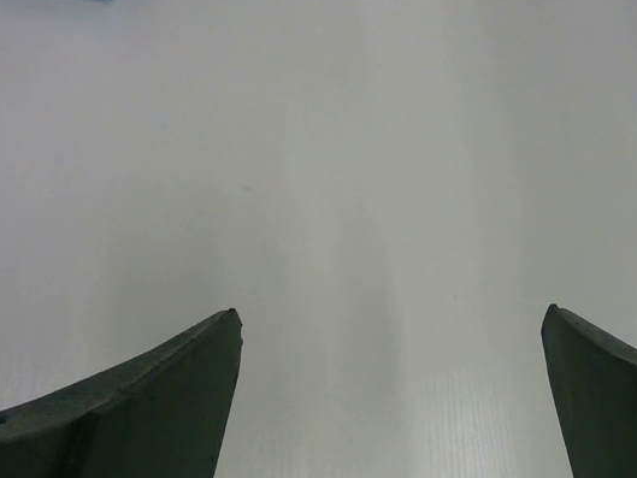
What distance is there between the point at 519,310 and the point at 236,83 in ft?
0.812

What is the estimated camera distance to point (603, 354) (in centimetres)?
9.8

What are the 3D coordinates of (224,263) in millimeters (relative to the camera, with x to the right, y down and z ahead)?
(-51, 14, 302)

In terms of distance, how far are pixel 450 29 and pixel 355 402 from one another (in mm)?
317

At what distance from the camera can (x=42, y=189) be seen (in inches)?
11.16

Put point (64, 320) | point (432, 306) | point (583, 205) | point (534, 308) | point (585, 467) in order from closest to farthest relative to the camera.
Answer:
point (585, 467) → point (64, 320) → point (432, 306) → point (534, 308) → point (583, 205)

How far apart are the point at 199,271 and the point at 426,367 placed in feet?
0.489

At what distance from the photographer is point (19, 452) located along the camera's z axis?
2.62 inches

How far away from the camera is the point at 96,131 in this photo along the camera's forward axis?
30.3cm

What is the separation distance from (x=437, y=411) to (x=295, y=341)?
0.101 m

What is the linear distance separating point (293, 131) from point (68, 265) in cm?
15.1

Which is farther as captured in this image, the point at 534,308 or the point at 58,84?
the point at 534,308

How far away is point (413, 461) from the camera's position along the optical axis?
300mm

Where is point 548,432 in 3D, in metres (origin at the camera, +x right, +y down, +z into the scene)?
(0.159, 0.135, 0.337)

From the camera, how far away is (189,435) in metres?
0.114

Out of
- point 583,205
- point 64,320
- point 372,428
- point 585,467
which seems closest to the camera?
point 585,467

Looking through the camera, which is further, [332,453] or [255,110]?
[255,110]

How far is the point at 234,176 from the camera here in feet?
1.054

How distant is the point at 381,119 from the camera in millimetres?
375

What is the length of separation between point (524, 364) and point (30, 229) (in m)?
0.306

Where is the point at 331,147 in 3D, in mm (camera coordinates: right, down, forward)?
(10, -61, 352)

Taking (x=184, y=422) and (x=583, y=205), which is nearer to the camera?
(x=184, y=422)

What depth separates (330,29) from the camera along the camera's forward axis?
15.20 inches
